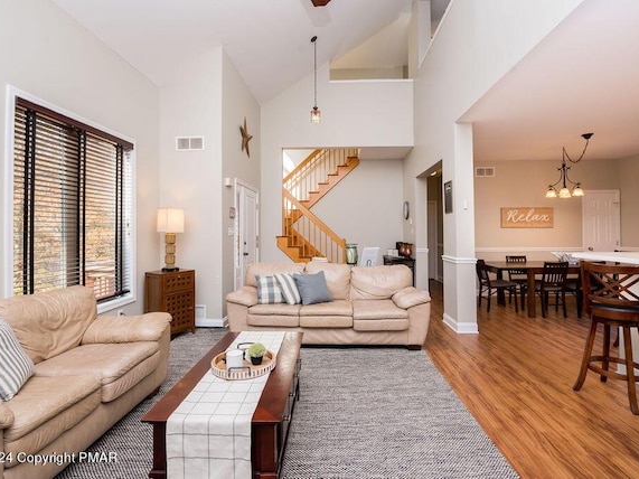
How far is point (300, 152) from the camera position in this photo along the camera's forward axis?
30.7 feet

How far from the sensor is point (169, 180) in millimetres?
4833

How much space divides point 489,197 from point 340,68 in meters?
5.42

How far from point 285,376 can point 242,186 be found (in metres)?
4.16

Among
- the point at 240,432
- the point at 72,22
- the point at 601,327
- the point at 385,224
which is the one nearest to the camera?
the point at 240,432

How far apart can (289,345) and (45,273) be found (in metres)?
2.31

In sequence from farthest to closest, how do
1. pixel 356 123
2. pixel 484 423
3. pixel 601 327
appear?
pixel 356 123, pixel 601 327, pixel 484 423

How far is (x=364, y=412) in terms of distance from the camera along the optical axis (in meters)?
2.43

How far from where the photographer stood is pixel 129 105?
13.8ft

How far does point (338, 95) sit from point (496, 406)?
597cm

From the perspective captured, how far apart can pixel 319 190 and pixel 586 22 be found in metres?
6.19

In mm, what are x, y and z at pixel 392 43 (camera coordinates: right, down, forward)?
(1763, -4734, 8236)

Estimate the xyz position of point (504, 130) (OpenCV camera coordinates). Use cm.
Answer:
(267, -157, 489)

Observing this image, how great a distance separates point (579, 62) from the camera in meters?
2.90

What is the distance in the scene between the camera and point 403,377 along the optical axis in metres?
3.03

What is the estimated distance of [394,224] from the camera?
813 centimetres

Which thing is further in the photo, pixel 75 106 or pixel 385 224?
pixel 385 224

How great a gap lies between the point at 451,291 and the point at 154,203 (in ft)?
14.0

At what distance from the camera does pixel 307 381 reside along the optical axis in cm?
295

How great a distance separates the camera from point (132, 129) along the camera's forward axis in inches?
169

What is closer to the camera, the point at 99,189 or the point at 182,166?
the point at 99,189

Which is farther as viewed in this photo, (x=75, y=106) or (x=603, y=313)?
(x=75, y=106)

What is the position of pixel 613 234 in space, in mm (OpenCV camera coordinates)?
(6120, -104, 6993)
